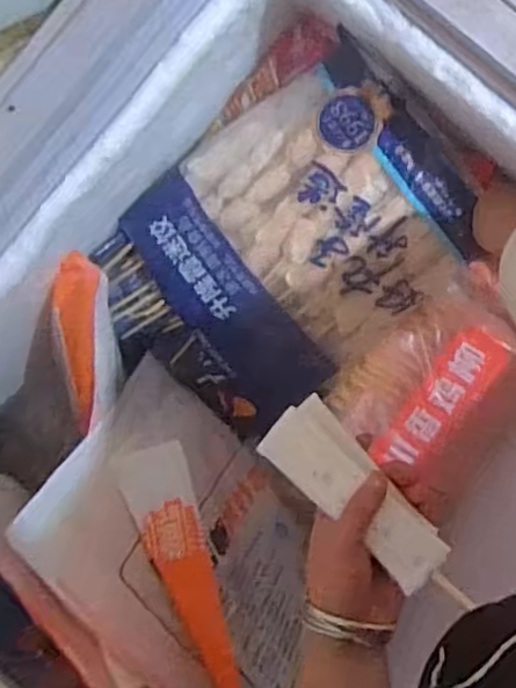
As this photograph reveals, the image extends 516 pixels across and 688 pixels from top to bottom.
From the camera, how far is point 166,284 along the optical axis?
0.654 meters

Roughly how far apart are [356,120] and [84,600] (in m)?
0.418

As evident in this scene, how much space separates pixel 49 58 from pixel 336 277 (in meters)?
0.297

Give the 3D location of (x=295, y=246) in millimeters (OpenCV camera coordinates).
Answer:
(36, -92, 604)

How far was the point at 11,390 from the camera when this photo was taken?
77.8cm

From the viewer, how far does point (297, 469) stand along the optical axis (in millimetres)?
487

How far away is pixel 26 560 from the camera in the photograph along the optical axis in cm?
51.6

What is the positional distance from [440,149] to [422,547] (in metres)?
0.329

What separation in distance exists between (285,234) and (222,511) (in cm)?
25.4

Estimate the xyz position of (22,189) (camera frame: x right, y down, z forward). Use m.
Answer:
(-0.166, -0.118, 0.511)

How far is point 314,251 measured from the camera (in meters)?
0.603

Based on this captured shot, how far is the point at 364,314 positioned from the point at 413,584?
257 millimetres

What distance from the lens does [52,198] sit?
51.7 centimetres

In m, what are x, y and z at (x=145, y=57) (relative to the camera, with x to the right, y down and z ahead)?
(-0.080, -0.210, 0.474)

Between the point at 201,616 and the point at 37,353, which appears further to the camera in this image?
the point at 37,353

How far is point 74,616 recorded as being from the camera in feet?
1.750

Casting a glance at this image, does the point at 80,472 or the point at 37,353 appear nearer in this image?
the point at 80,472

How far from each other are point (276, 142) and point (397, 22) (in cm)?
16.7

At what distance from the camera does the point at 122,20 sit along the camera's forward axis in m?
0.456

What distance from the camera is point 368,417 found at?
2.259 ft
